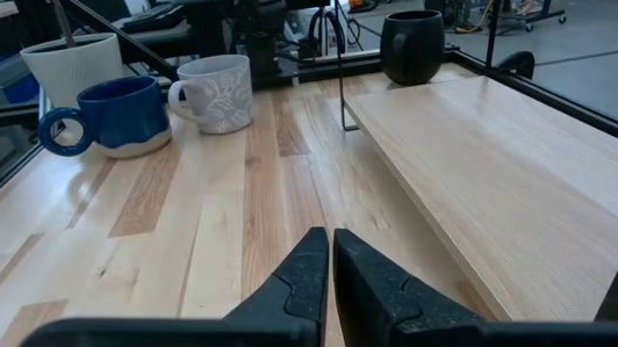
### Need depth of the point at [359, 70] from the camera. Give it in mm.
769 mm.

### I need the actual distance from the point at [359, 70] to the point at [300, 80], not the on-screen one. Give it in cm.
12.3 cm.

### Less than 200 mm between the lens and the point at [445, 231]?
No.

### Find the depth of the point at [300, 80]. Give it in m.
0.754 m.

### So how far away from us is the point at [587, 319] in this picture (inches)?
7.6 in.

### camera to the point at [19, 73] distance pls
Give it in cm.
329.7 cm.

